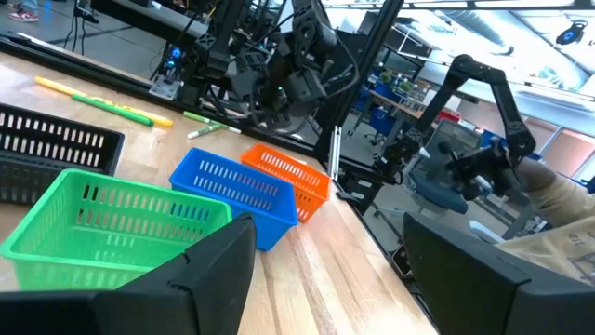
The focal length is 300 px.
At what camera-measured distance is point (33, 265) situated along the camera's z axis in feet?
0.636

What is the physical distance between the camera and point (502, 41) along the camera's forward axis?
11.921 feet

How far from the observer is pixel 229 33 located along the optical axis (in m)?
0.631

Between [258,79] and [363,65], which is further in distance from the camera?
[363,65]

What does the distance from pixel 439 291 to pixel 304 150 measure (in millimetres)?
762

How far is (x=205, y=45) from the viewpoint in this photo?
0.624 meters

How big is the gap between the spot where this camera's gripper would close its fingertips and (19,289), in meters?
0.229

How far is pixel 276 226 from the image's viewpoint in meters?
0.352

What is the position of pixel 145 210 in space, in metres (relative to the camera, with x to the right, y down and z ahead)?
(-0.152, 0.040, 0.294)

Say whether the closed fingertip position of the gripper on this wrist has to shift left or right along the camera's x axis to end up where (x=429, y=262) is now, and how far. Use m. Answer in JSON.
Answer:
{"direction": "right", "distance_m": 0.028}

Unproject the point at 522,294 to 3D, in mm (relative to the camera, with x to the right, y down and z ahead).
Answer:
(42, 24, 57)

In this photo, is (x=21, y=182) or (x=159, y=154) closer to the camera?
(x=21, y=182)

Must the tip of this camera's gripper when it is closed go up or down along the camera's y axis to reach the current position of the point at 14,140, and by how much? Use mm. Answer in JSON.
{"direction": "up", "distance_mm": 51}

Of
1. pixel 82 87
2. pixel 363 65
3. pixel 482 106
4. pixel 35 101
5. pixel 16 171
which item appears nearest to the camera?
pixel 16 171

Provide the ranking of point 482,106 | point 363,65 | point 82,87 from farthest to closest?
1. point 482,106
2. point 363,65
3. point 82,87

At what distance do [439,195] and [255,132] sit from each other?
5.057 ft

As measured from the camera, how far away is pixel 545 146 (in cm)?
368.7

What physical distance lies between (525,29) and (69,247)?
15.397 feet

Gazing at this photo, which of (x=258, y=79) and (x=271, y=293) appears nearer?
(x=271, y=293)

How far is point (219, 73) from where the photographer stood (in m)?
0.664

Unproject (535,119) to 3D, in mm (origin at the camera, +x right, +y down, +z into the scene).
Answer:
(2979, -638, 3758)

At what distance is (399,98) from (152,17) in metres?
2.969

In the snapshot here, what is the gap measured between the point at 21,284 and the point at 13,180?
117 millimetres

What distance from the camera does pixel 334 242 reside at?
1.542 feet

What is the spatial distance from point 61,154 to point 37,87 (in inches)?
10.72

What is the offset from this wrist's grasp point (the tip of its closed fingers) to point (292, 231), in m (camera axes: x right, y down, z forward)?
(-0.021, 0.071, 0.335)

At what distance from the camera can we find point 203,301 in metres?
0.062
